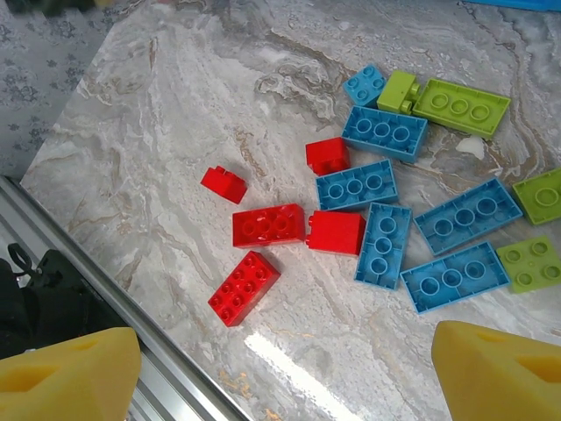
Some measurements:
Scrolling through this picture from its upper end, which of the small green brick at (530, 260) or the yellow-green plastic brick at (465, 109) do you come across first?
the yellow-green plastic brick
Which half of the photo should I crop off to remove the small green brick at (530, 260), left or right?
right
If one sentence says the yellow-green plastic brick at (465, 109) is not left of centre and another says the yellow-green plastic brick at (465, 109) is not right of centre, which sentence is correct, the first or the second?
the first
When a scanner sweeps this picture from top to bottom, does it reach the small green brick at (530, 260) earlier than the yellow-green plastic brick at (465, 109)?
no
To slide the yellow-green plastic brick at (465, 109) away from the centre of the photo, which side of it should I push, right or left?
left
